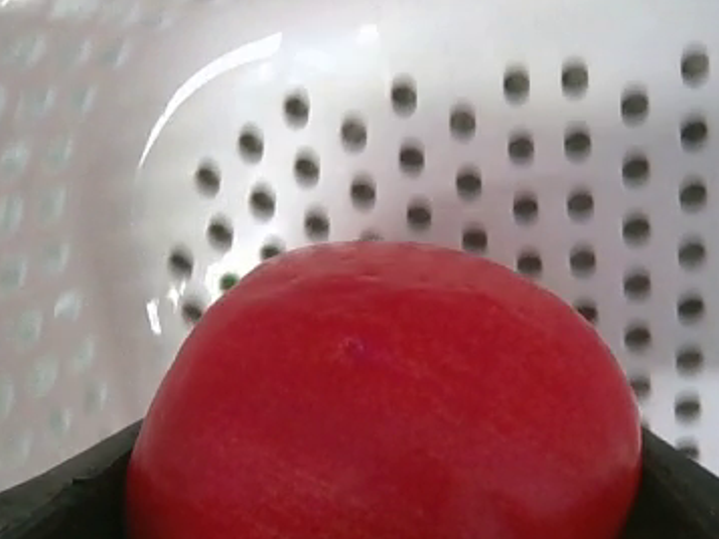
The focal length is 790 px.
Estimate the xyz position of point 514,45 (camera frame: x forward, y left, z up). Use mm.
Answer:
(146, -28, 41)

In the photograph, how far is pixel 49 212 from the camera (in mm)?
158

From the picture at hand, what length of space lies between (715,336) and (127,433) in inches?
4.56

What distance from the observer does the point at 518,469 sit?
9.1cm

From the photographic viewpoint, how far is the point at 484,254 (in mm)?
161

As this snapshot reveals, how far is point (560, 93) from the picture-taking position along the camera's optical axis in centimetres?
14.7

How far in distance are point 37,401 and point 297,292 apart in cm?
8.1

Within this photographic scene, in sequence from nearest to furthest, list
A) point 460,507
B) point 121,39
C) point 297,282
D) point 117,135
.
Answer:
point 460,507, point 297,282, point 121,39, point 117,135

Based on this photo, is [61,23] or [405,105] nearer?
[61,23]

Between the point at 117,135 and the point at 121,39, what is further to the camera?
the point at 117,135

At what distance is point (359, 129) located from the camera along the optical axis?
0.514ft

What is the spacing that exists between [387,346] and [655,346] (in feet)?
0.289

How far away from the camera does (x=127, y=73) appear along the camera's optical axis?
0.500 feet

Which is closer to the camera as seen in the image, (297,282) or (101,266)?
(297,282)

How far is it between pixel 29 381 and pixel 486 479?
104 millimetres

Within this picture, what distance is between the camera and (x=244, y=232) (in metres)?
0.169

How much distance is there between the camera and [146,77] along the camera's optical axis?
155 millimetres

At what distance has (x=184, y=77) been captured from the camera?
0.515 ft

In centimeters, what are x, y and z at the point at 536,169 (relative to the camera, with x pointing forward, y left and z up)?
(15.3, -3.4, 1.9)

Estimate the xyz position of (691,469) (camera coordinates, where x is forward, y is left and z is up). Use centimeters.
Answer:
(10.7, -4.7, -2.8)

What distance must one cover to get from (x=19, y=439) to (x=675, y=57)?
142 millimetres

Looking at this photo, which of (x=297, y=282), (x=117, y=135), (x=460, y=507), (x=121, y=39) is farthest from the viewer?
(x=117, y=135)

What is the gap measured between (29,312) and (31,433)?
2.4 cm
